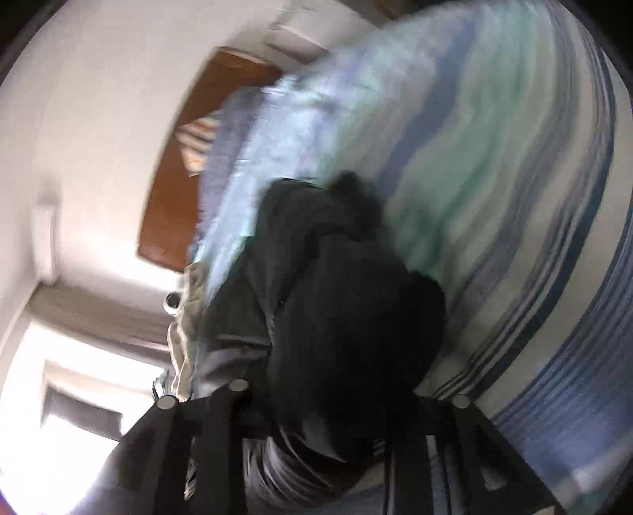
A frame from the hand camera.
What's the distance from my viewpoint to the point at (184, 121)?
1.305 metres
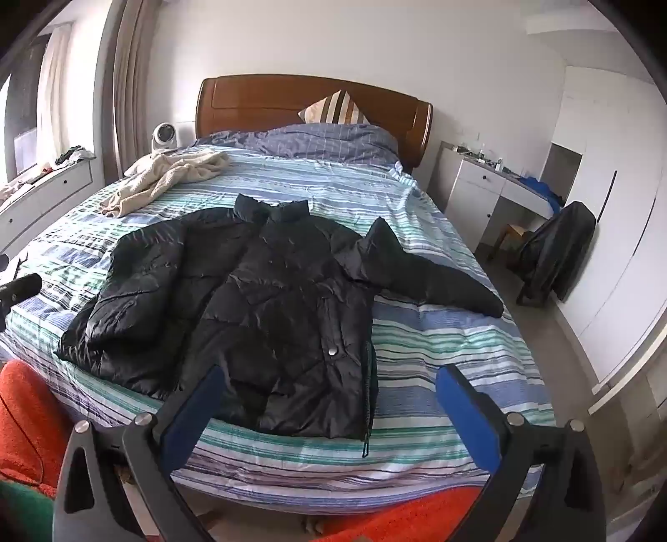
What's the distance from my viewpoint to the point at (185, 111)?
1.632 metres
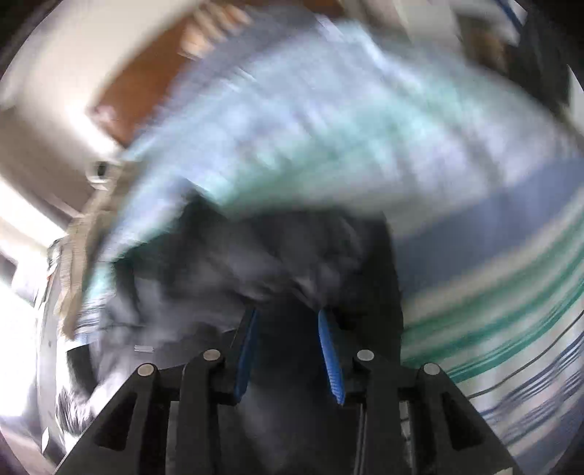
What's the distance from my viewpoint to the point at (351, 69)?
0.314 metres
